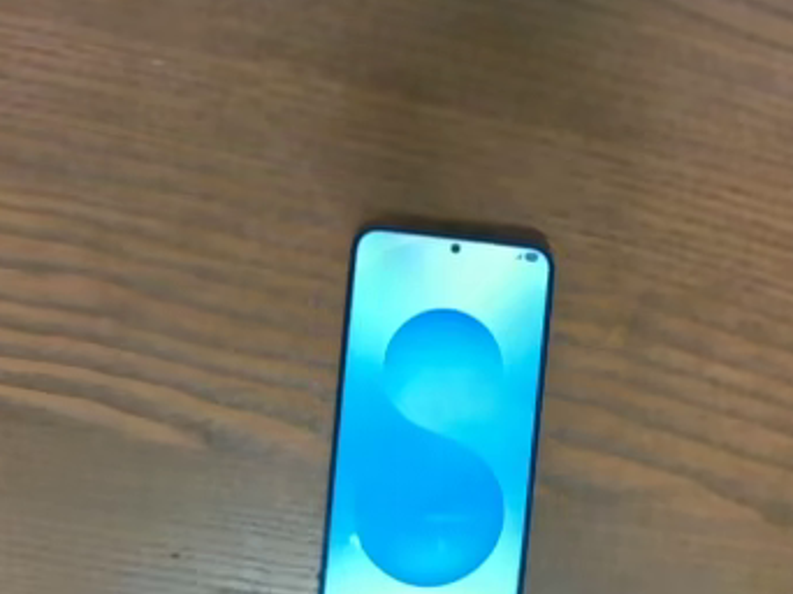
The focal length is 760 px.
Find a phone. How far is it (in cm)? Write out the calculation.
Location: (450, 279)
Edges: (335, 431), (534, 450)
Span in the image = √((534 − 335)² + (450 − 431)²) = 200 px
Real span ≈ 7.3 cm
Distance = focal length × real span ÷ span in the image = 760 × 7.3 ÷ 200 = 27.7 cm
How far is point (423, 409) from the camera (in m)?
0.277
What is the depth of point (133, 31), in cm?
26.9
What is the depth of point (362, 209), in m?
0.282
